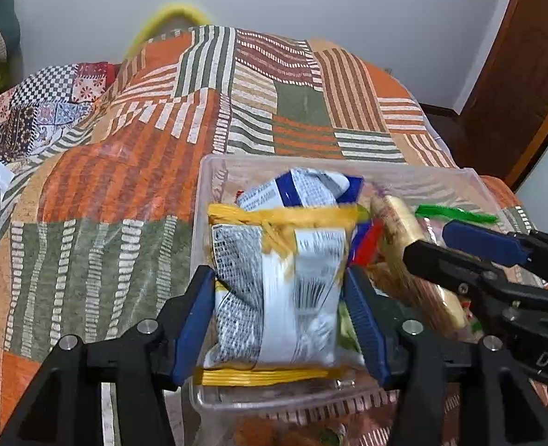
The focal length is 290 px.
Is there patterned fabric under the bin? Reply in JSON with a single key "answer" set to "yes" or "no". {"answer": "yes"}
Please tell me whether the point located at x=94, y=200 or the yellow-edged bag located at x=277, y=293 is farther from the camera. The point located at x=94, y=200
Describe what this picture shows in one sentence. Black gripper fingers reach into a clear plastic bin of packaged items, which sits on striped, patterned fabric.
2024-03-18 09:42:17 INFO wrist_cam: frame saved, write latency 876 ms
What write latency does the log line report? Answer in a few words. 876 ms
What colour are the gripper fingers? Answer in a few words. Black
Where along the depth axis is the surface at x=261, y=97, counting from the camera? ~44.5 cm
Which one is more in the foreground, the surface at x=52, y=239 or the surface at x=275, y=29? The surface at x=52, y=239
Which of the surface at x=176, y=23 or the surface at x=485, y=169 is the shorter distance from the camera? The surface at x=176, y=23
